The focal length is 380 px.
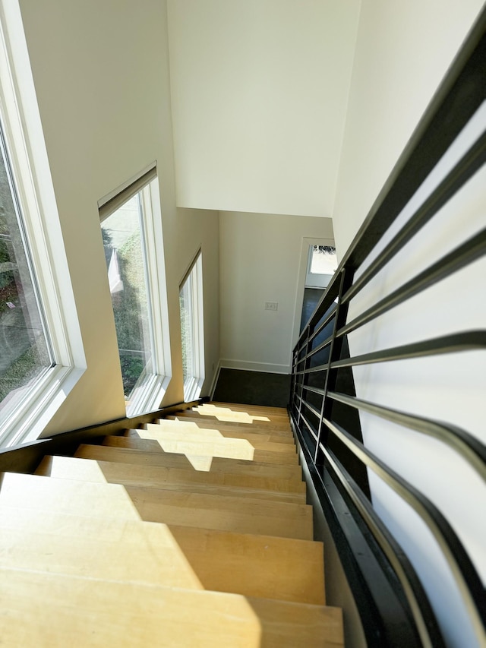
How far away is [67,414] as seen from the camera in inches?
66.1

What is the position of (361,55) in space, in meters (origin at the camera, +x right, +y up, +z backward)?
(0.73, 1.65, -2.34)

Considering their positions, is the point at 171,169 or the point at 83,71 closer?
the point at 83,71

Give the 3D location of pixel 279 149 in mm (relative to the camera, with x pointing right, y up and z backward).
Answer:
(288, 1365, -2971)

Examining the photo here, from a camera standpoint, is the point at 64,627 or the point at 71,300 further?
the point at 71,300

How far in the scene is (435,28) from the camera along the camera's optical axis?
3.77 ft

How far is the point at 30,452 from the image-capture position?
148cm

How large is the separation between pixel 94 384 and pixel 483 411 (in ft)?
5.56

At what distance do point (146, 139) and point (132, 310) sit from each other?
3.54 ft

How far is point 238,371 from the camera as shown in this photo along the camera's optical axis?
20.0 ft

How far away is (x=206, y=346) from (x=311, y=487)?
11.8ft

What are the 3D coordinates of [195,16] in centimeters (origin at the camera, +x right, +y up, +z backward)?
(-33, 214, -264)

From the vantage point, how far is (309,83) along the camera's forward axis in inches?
108

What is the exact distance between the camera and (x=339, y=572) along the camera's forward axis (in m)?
0.79

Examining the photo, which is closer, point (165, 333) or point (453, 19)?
point (453, 19)

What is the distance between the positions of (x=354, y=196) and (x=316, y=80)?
1.10 m

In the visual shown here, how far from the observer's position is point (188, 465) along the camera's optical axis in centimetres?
181

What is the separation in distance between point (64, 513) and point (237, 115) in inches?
111

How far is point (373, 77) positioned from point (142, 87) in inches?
50.3

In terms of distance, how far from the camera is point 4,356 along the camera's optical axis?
141 centimetres

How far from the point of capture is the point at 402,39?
1481mm

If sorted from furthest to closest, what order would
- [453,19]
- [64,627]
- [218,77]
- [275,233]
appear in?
[275,233] > [218,77] > [453,19] > [64,627]

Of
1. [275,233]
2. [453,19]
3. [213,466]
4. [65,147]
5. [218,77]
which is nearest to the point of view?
[453,19]
